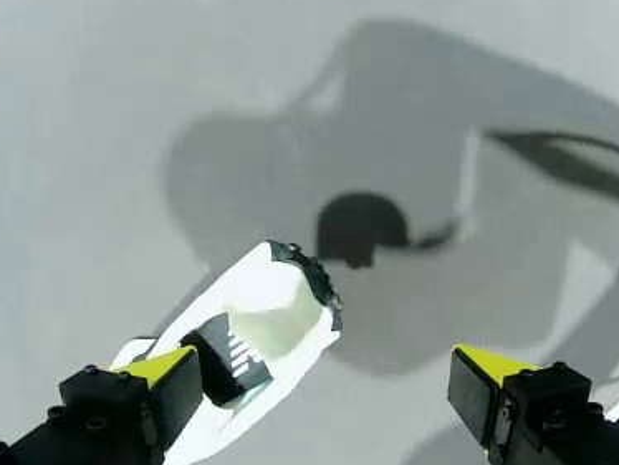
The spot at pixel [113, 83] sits 26.6 centimetres from the camera.
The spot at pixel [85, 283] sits 27.9 centimetres from the camera.
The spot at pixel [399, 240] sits 26.4 centimetres from the camera.
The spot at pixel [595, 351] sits 26.3 centimetres from the camera.
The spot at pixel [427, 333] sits 26.8 centimetres from the camera.
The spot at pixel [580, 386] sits 6.2 centimetres from the camera.
